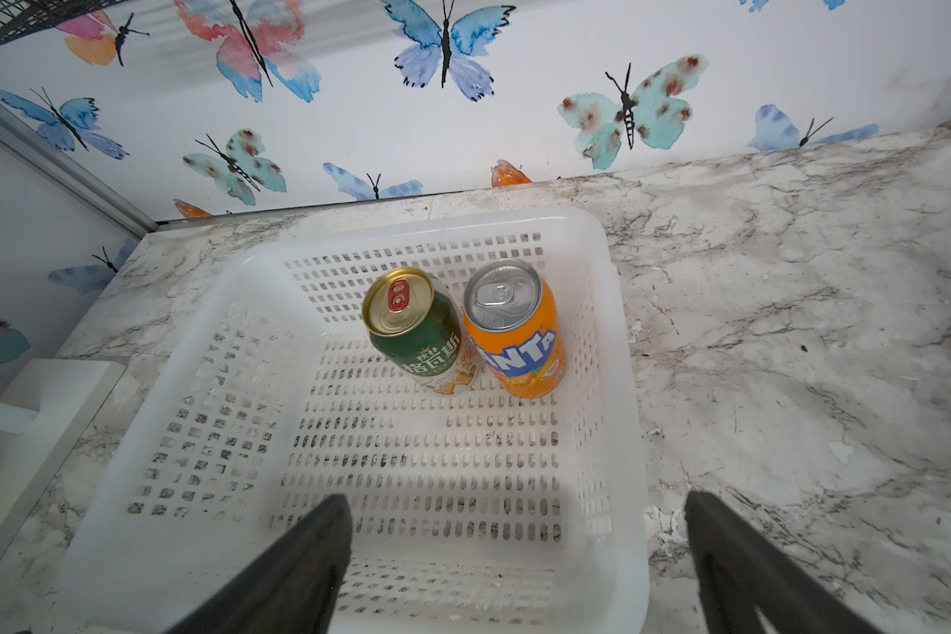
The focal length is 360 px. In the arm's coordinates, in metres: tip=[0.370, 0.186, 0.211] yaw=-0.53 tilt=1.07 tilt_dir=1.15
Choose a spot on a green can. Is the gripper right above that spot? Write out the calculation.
Green can: at (410, 315)
Going straight down, the gripper lands at: (562, 553)
Error right in the picture: about -0.084 m
Error up in the picture: about 0.121 m
Picture right, in the arm's axes = (cos(yaw), sin(yaw)) = (cos(-0.53), sin(-0.53)) = (0.863, -0.506)
Picture up, in the arm's axes = (-sin(yaw), cos(yaw)) = (0.506, 0.863)
Move = error right * picture right + error up * picture up = -0.084 * (0.863, -0.506) + 0.121 * (0.506, 0.863) = (-0.011, 0.147) m
Target = tip + move = (0.370, 0.186) + (-0.011, 0.147) = (0.359, 0.333) m
Distance to move = sqrt((-0.011)^2 + 0.147^2) = 0.147 m
Lined up (within 0.02 m)? 0.147 >= 0.02, so no
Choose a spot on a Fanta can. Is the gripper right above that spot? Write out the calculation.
Fanta can: at (512, 322)
Going straight down, the gripper lands at: (562, 553)
Error right in the picture: about -0.013 m
Error up in the picture: about 0.108 m
Picture right, in the arm's axes = (cos(yaw), sin(yaw)) = (cos(-0.53), sin(-0.53)) = (0.863, -0.506)
Picture up, in the arm's axes = (-sin(yaw), cos(yaw)) = (0.506, 0.863)
Move = error right * picture right + error up * picture up = -0.013 * (0.863, -0.506) + 0.108 * (0.506, 0.863) = (0.043, 0.100) m
Target = tip + move = (0.370, 0.186) + (0.043, 0.100) = (0.413, 0.286) m
Distance to move = sqrt(0.043^2 + 0.100^2) = 0.109 m
Lined up (within 0.02 m)? 0.109 >= 0.02, so no
